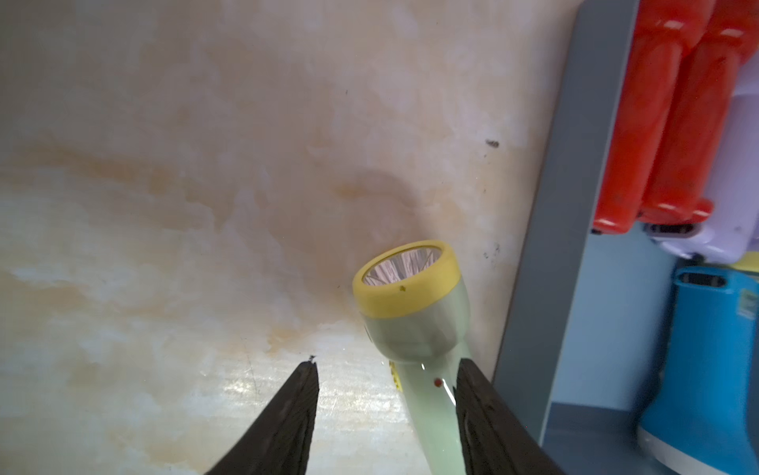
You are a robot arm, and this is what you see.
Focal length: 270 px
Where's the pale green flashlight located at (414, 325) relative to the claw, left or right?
Right
